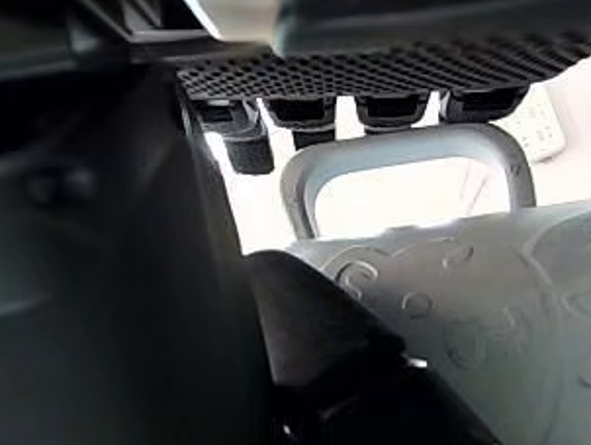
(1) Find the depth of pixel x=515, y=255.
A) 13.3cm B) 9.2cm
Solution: B
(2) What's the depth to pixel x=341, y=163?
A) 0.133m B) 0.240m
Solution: A
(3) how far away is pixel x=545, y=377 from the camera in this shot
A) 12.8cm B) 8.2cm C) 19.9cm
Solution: B
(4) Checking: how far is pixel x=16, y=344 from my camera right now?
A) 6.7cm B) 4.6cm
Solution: B
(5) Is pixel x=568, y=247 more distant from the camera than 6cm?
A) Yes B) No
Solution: A
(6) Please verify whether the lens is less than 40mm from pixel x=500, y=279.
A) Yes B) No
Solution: B
